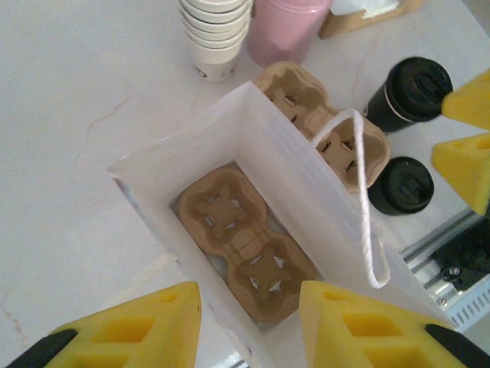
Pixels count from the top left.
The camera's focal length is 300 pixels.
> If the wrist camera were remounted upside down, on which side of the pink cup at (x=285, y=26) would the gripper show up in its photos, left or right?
right
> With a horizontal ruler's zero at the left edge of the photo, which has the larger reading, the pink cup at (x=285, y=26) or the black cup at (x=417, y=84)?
the black cup
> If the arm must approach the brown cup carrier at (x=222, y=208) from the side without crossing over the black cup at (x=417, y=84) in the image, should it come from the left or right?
left
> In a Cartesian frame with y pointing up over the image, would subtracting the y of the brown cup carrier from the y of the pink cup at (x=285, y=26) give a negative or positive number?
positive
